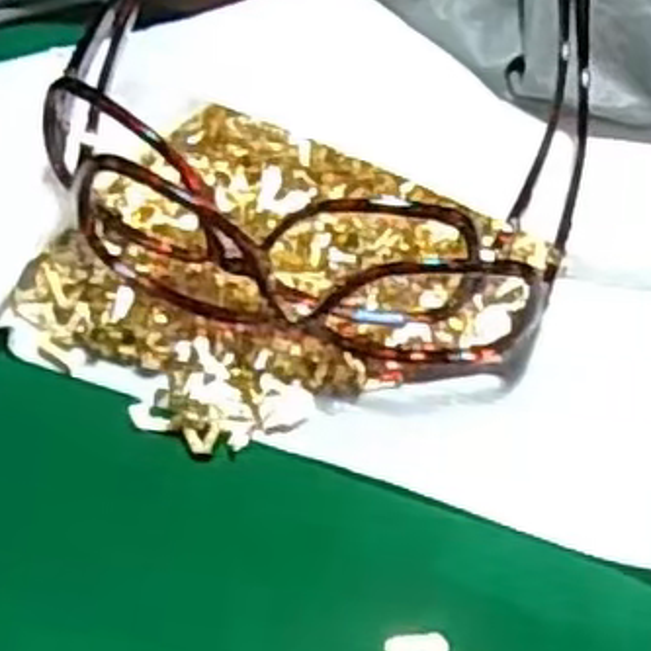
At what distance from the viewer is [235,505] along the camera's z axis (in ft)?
1.15

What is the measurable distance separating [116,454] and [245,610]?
5.8 cm

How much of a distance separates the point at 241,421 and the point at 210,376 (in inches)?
0.64

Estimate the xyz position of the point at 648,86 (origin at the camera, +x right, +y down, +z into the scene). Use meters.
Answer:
(0.106, -0.078, 0.393)

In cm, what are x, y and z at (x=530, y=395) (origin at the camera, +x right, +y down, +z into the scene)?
(6.1, 2.1, 36.8)

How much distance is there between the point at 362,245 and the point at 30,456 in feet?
0.38

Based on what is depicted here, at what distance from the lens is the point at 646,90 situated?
394 mm

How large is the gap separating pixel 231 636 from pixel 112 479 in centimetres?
5.5

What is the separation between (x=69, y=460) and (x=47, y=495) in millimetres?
11

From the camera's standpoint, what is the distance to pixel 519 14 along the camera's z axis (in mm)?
399

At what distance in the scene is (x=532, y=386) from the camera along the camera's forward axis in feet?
1.21

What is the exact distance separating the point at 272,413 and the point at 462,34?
5.51 inches

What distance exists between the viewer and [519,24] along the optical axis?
15.68 inches

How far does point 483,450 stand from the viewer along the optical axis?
1.179 feet

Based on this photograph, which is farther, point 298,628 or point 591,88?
point 591,88

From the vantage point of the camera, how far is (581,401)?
364 mm

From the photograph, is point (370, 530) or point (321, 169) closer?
point (370, 530)

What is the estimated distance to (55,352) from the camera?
0.37 metres

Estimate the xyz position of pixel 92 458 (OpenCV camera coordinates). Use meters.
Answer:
(-0.066, 0.037, 0.354)

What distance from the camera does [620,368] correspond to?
14.49 inches

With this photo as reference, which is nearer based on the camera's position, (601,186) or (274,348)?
(274,348)
